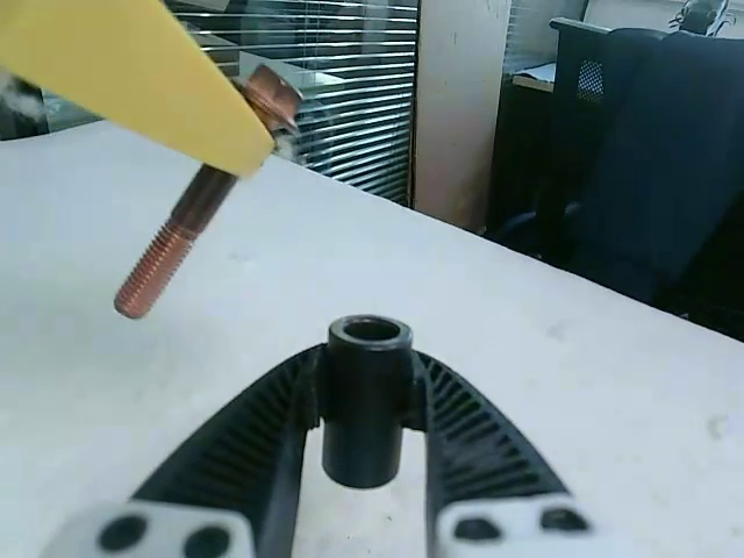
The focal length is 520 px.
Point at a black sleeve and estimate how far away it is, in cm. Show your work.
Location: (366, 401)
Opposite edges: (346, 485), (380, 316)
Span in the image = √((380 − 346)² + (485 − 316)²) = 172 px
Real span ≈ 4.3 cm
Depth = focal length × real span / span in the image = 520 × 4.3 / 172 = 13.0 cm
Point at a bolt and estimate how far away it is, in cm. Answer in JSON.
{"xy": [197, 221], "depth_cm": 15.0}
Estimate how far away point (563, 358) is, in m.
0.357
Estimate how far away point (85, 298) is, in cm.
35.3
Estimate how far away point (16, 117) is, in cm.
66.5
